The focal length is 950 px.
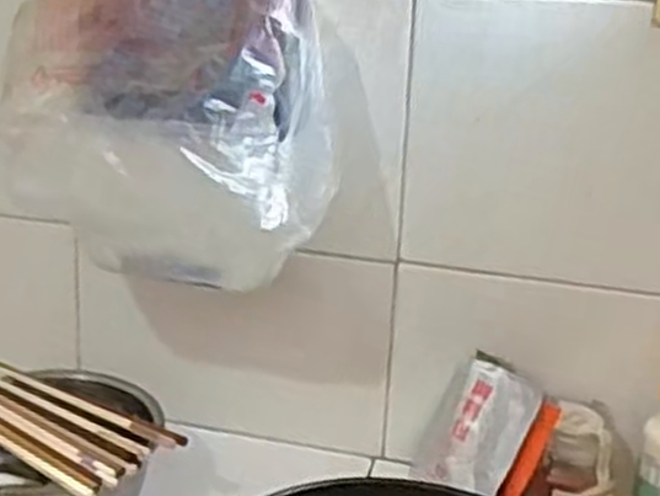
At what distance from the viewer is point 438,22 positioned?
82.7cm

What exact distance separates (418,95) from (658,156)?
0.21m

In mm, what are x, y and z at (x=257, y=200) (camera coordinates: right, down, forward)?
(-58, -38, 728)

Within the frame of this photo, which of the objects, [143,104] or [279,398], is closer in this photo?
[143,104]

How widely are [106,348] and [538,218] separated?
449 mm

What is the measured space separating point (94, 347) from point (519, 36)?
20.77 inches

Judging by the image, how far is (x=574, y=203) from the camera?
86.8cm

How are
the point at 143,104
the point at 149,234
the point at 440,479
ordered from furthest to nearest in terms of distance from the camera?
the point at 440,479
the point at 149,234
the point at 143,104

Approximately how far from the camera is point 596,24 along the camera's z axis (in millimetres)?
803

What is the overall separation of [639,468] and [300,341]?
31.2cm

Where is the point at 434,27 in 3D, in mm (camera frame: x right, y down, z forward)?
(88, -193, 828)

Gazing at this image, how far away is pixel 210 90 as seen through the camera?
0.70 metres

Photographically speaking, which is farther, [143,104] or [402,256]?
[402,256]

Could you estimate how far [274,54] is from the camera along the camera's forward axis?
71.7cm

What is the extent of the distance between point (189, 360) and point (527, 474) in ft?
1.06

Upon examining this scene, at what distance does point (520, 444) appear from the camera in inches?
32.84

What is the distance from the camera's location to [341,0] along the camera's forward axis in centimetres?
82.9

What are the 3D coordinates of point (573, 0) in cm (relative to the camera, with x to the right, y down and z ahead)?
(19.8, -20.6, 80.1)

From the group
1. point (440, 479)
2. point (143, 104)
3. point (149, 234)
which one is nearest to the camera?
point (143, 104)

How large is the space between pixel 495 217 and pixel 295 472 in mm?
312

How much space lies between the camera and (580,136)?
846mm

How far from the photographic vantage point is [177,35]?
0.71m

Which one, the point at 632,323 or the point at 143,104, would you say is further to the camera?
the point at 632,323
